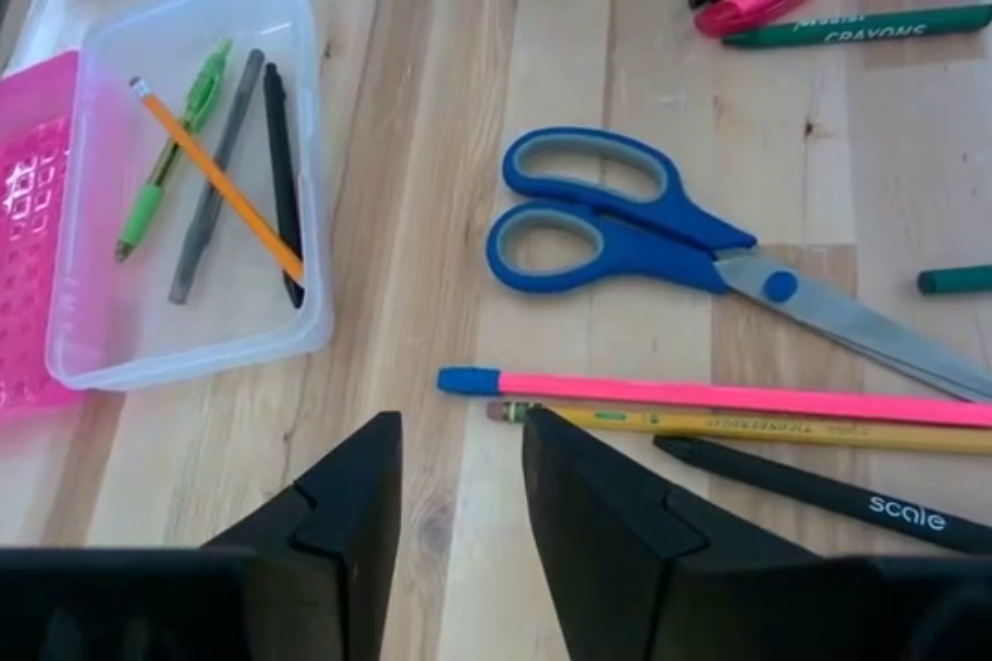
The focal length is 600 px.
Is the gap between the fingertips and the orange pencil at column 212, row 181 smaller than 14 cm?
nope
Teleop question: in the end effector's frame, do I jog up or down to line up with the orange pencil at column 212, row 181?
up
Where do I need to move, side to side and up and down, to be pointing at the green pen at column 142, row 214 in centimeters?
left 15.1 cm; up 0.9 cm
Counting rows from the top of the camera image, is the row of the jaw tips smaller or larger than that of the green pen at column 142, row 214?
larger
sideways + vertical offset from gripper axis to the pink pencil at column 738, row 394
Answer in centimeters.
right 10.2 cm; down 3.3 cm
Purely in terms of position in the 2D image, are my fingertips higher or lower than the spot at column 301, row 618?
higher
